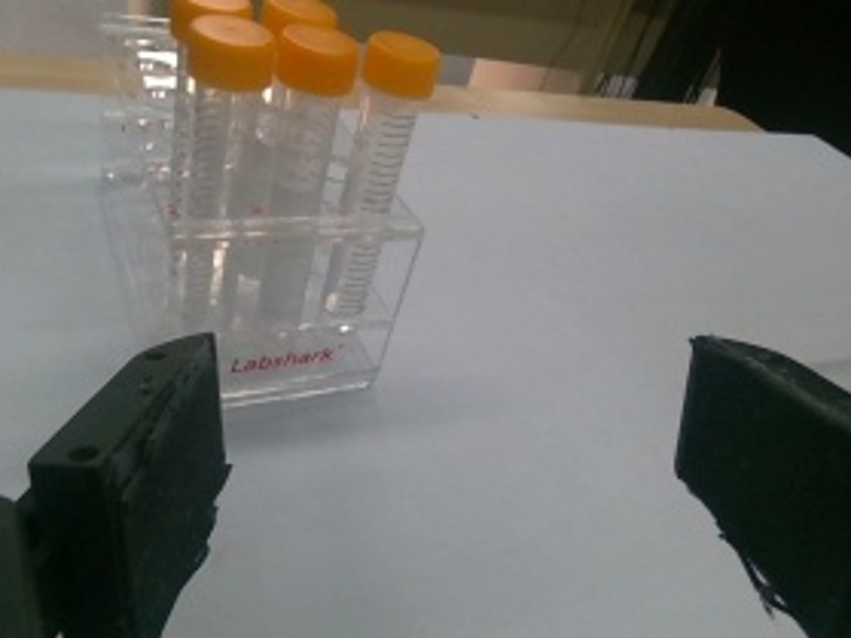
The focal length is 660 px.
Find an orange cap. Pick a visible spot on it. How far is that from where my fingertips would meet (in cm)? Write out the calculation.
Where the fingertips would meet: at (439, 410), depth ≈ 11.4 cm
Orange cap: at (401, 68), depth ≈ 17.6 cm
Ahead = object depth - fingertip depth = 17.6 - 11.4 = 6.2 cm
Right of the fingertips ≈ -0.5 cm
Down from the fingertips ≈ -8.7 cm
Distance = sqrt(ahead^2 + right^2 + down^2) = sqrt(6.2^2 + (-0.5)^2 + (-8.7)^2) = 10.7 cm
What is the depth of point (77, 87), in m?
0.419
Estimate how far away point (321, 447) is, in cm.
23.0
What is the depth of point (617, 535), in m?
0.233
